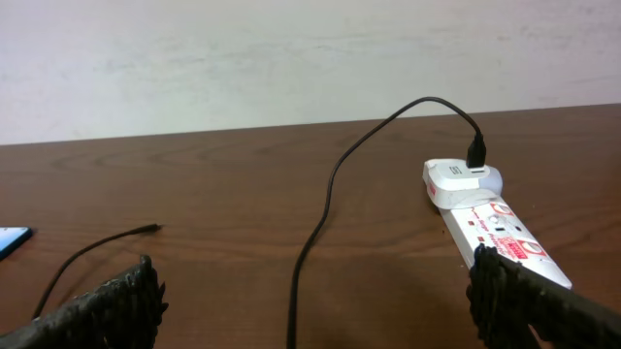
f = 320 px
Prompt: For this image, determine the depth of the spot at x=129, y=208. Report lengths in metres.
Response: 0.43 m

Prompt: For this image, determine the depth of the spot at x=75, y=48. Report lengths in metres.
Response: 0.57 m

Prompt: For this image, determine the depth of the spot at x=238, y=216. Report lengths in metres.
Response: 0.39 m

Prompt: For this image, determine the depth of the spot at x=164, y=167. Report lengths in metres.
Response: 0.53 m

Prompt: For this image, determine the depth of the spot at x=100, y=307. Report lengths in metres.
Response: 0.07 m

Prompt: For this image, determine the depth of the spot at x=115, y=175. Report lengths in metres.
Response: 0.52 m

